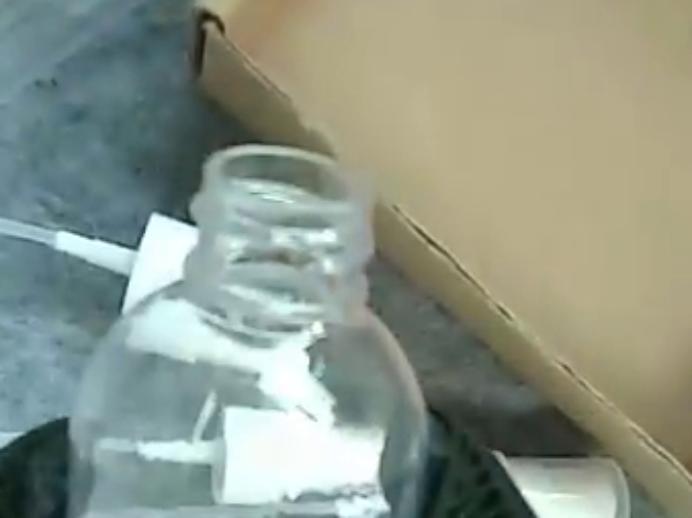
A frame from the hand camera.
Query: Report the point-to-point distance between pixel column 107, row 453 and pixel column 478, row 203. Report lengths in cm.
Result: approx 12.3 cm
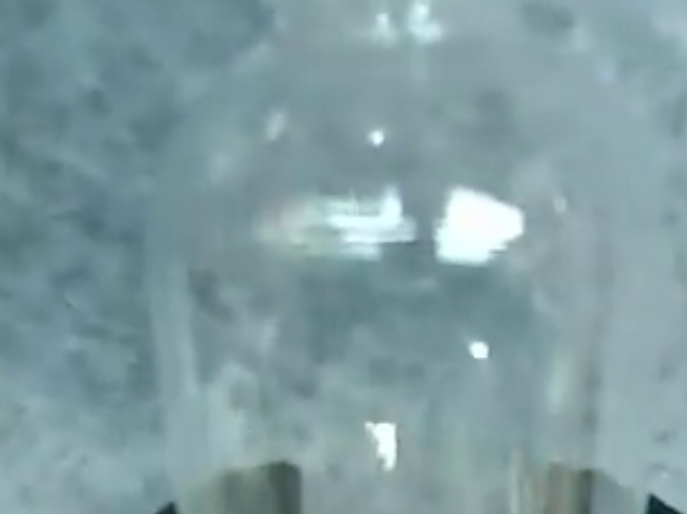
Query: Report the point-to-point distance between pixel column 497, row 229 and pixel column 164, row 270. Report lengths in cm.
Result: approx 3.9 cm
